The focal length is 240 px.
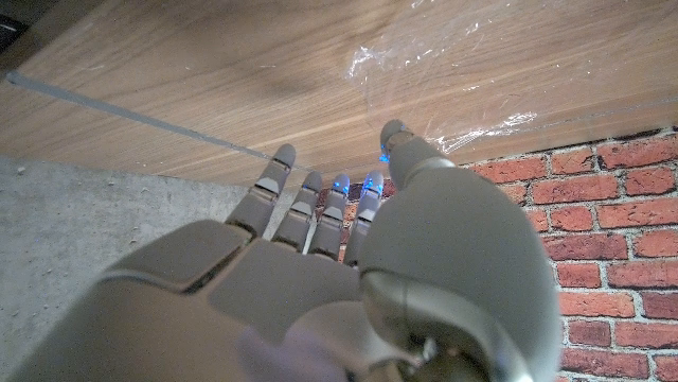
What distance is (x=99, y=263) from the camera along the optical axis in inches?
14.43

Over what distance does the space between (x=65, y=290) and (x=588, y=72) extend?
70.8 cm

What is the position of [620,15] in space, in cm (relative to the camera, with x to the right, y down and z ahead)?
(21.1, -12.9, 18.0)

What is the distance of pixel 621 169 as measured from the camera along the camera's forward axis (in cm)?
59.2

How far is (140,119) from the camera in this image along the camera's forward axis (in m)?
0.24

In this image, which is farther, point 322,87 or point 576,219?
point 576,219

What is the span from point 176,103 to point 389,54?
0.20 metres

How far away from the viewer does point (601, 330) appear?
1.958 feet

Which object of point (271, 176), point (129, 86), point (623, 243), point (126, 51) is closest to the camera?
point (271, 176)

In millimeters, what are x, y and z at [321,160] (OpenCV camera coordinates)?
(-45, -73, 484)

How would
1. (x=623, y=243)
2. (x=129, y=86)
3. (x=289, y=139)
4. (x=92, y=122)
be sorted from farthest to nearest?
(x=623, y=243)
(x=289, y=139)
(x=92, y=122)
(x=129, y=86)

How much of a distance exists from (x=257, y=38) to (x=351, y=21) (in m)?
0.06

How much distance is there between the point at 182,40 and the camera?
15.4cm

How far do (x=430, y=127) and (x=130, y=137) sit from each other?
0.40 m

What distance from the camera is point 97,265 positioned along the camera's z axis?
365mm

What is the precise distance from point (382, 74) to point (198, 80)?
0.16 m

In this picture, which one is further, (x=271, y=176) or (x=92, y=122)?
(x=92, y=122)

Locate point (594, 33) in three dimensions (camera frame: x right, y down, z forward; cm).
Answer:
(20.9, -12.7, 19.6)

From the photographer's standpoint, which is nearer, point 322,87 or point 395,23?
point 395,23

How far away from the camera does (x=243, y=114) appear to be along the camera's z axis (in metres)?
0.26

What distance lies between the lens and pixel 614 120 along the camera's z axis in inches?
17.82

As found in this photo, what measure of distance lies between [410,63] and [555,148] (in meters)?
0.68

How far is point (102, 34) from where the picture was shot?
0.14m
